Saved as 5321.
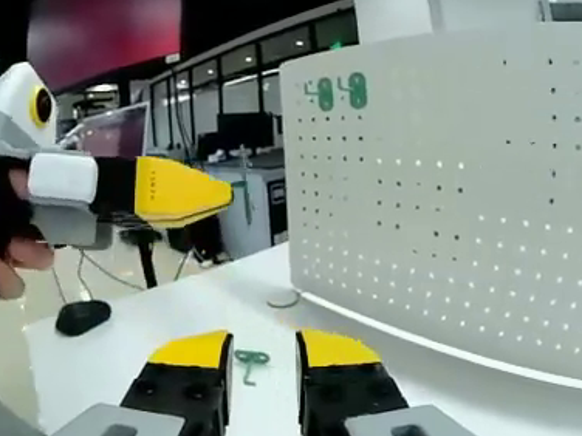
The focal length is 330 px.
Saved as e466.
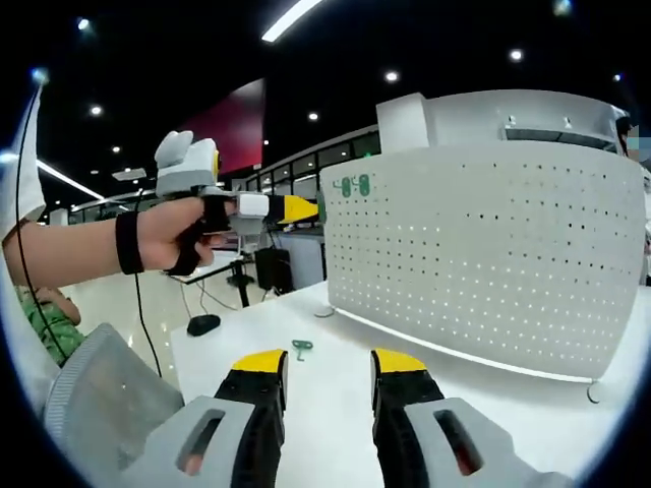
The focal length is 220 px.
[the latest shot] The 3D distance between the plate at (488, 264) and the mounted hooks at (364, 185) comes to 11.1in.
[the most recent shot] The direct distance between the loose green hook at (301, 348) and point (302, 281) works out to 90.4in.
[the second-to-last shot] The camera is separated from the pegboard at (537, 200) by 9.8in.
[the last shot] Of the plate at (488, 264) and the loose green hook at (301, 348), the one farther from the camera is the loose green hook.
